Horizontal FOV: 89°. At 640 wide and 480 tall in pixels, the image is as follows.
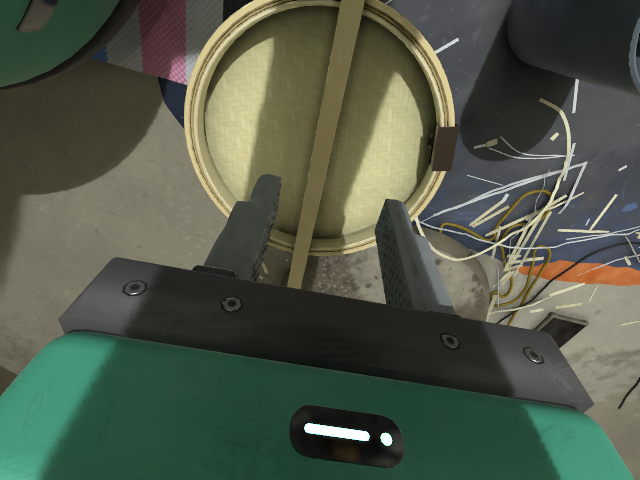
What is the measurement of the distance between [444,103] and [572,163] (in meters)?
0.354

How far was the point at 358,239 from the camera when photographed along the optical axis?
0.936 feet

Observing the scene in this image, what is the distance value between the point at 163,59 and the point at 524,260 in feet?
1.982

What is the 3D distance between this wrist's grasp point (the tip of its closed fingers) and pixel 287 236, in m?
0.136

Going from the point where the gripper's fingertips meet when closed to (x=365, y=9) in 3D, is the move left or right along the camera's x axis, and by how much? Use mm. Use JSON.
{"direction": "right", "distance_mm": 21}

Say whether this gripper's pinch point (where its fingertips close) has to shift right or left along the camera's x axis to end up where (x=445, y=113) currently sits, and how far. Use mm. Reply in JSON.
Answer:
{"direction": "right", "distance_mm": 78}

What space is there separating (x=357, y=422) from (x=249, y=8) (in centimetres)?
21.8

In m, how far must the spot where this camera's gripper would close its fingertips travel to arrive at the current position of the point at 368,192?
0.124

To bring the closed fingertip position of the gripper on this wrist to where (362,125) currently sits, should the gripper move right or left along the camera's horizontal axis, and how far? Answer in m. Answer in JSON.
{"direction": "right", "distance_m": 0.027}

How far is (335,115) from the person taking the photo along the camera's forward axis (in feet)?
0.717

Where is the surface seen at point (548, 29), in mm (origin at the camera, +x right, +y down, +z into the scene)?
(201, -186, 288)

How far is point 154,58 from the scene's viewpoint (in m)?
0.393

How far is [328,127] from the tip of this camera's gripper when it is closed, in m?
0.084

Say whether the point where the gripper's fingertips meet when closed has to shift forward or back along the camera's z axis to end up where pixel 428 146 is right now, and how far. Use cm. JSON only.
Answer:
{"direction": "forward", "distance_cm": 8.4}

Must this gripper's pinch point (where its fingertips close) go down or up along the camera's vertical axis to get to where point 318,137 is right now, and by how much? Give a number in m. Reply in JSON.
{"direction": "up", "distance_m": 0.054}

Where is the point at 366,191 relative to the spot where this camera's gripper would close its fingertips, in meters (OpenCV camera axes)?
(0.035, -0.024, 0.115)

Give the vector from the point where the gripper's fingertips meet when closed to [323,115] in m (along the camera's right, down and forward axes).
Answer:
(-0.003, -0.066, 0.055)

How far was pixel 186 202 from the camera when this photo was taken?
510 mm

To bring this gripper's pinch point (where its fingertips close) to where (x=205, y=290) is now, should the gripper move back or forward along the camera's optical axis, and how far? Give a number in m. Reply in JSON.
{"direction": "back", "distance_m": 0.090}

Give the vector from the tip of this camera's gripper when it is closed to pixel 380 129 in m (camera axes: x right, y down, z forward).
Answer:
(0.041, -0.066, 0.084)
